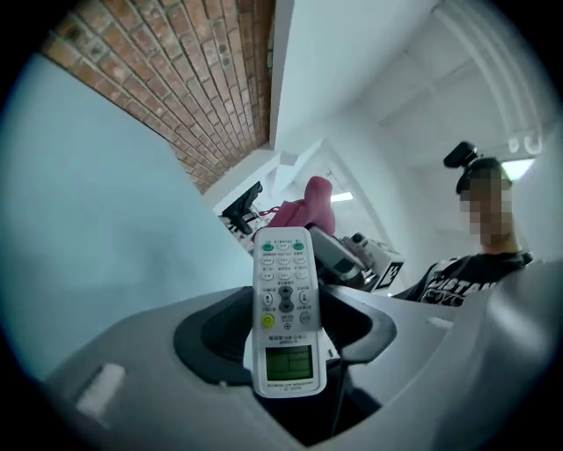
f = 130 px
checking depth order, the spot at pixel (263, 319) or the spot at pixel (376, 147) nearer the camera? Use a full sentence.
Between the spot at pixel (376, 147) and the spot at pixel (263, 319), the nearer to the camera turns out to be the spot at pixel (263, 319).
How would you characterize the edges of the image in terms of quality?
The corners are dark and the view is visibly distorted by a wide-angle lens.
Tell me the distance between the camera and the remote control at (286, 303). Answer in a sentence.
The distance from the camera to the remote control at (286, 303) comes out to 9.5 cm.
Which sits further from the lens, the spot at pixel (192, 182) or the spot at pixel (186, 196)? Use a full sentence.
Comparing the spot at pixel (192, 182) and the spot at pixel (186, 196), the more distant object is the spot at pixel (192, 182).
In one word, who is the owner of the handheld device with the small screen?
Unknown.
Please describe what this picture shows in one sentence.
A wide-angle view from a gripper shows a white remote control in front of the camera, with a brick surface at the upper left and a person with a pixelated face in a dark printed shirt on the right.
